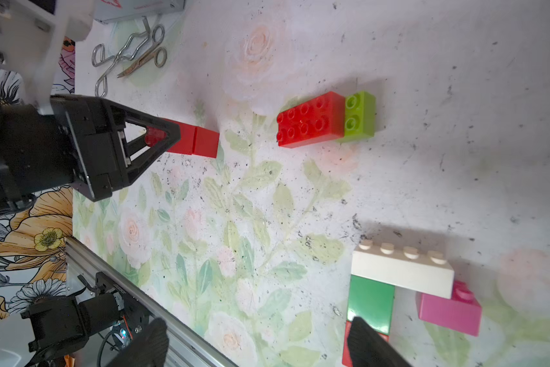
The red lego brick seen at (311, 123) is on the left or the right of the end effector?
Right, no doubt.

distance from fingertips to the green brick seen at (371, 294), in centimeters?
The gap is 12.1 cm.

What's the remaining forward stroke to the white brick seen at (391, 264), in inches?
Roughly 2.6 in.

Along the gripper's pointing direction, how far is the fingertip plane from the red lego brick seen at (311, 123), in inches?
That'd be 5.4 in.

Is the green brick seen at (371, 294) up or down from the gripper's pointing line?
You'd move down.

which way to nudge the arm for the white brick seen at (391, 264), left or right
Right, as far as I can tell.

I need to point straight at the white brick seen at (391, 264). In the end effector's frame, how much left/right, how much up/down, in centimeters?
Shift 10.0 cm right and 2.5 cm down.

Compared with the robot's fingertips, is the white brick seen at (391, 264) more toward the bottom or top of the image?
The white brick seen at (391, 264) is nearer the top of the image than the robot's fingertips.

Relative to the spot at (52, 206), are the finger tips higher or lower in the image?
In the image, the finger tips appear lower than the spot at (52, 206).

